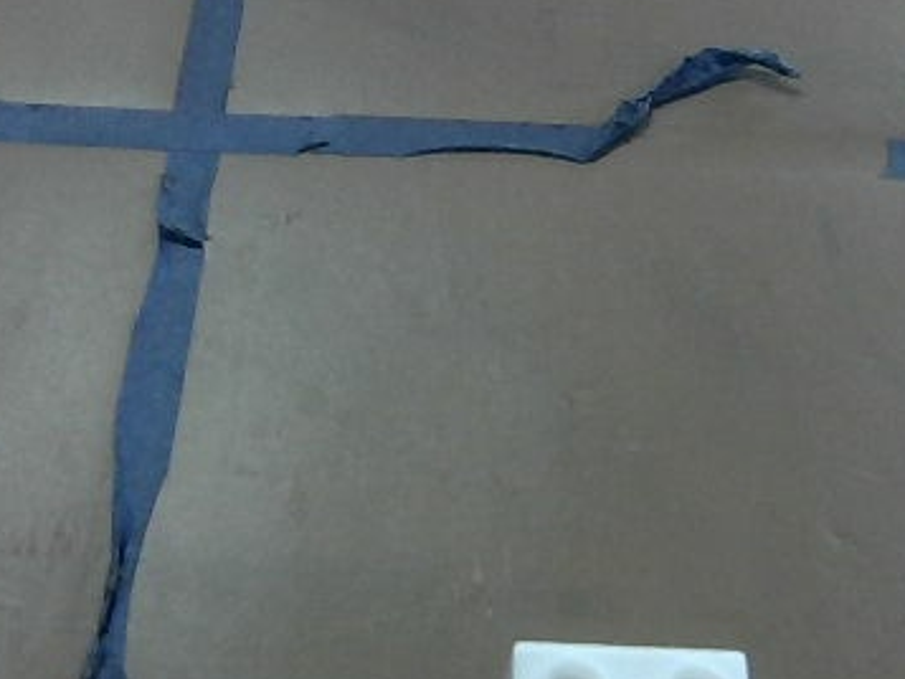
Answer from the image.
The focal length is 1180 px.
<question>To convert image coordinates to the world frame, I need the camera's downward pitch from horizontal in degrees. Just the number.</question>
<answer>58</answer>
